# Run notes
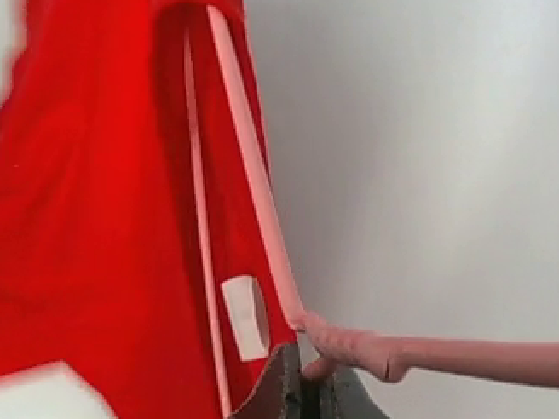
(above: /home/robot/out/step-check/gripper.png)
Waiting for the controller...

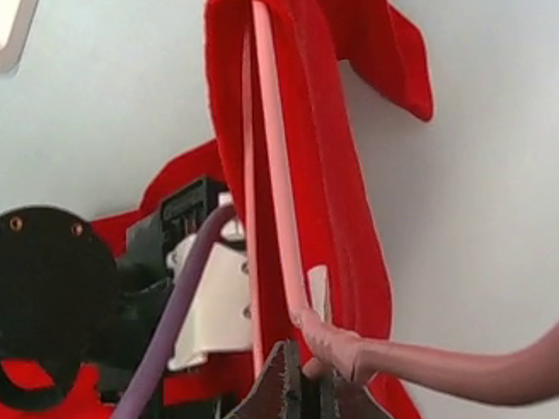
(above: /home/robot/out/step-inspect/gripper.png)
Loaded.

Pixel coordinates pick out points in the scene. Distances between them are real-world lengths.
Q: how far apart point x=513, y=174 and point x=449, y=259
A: 7 centimetres.
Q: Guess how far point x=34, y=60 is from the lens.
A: 53 centimetres.
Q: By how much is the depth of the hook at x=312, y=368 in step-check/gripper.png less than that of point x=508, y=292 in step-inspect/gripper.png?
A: 32 centimetres.
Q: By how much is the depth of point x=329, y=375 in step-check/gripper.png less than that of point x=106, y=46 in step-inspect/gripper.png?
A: 40 centimetres.
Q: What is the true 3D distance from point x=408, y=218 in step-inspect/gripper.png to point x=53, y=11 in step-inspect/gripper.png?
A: 31 centimetres.
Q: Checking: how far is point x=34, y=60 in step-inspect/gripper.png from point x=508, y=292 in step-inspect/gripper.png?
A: 39 centimetres.
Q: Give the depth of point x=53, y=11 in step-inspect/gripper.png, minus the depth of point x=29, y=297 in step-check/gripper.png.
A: 8 centimetres.
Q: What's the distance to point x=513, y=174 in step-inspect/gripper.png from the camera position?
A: 46 centimetres.
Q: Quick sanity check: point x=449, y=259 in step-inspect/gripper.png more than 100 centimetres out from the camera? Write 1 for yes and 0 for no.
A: 0
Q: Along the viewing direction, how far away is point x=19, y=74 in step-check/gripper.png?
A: 48 centimetres.
